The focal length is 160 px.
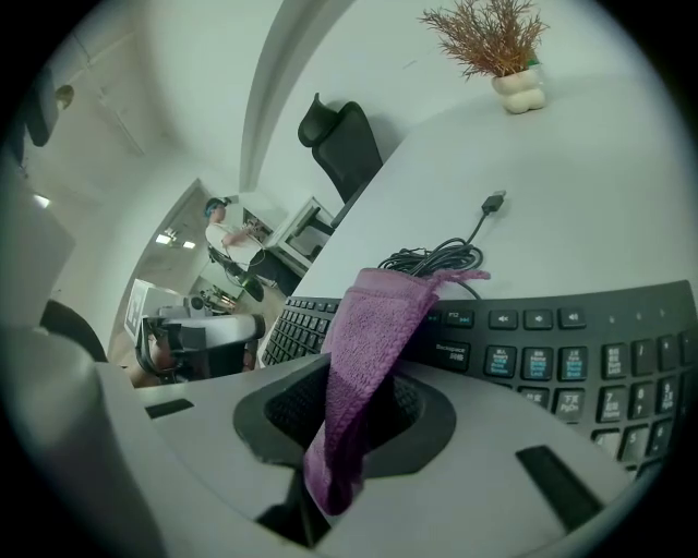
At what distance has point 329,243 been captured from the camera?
14.52 inches

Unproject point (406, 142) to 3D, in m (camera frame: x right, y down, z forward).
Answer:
(0.202, -0.466, 0.463)

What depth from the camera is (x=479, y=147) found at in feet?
0.597

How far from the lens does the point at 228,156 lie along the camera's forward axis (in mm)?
1187

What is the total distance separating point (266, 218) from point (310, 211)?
127.4 cm

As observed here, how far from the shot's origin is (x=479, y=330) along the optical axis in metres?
0.076

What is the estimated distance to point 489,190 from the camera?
13.6cm

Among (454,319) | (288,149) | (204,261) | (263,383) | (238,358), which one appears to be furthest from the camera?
(204,261)

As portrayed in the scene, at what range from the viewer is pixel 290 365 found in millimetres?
83

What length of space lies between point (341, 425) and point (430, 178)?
12.62 inches

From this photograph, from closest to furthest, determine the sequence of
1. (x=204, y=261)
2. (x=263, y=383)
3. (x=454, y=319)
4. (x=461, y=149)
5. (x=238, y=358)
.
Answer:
(x=263, y=383) → (x=454, y=319) → (x=238, y=358) → (x=461, y=149) → (x=204, y=261)

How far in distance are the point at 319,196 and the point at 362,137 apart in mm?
933

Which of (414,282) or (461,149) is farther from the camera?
(461,149)

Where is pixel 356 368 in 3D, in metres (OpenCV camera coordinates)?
(0.004, 0.050, 0.081)

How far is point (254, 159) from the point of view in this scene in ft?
4.299

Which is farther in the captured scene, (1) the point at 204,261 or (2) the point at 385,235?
(1) the point at 204,261

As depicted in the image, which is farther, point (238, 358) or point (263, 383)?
point (238, 358)

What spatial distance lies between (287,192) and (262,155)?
0.477m

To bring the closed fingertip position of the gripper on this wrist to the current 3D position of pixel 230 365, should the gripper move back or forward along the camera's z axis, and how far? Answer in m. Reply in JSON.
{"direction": "forward", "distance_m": 0.029}

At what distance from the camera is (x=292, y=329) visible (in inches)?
8.60

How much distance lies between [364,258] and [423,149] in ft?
1.108

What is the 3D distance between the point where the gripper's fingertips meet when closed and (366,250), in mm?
166

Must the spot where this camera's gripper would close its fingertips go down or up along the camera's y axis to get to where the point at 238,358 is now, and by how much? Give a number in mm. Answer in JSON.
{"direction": "down", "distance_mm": 32}

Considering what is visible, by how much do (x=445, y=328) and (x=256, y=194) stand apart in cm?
258.4

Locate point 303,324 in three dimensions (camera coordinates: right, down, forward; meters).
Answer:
(-0.057, 0.062, 0.204)

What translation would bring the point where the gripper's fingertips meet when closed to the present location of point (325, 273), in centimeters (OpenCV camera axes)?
(-3.4, -5.9, 18.8)

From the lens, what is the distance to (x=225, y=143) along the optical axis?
3.333 ft
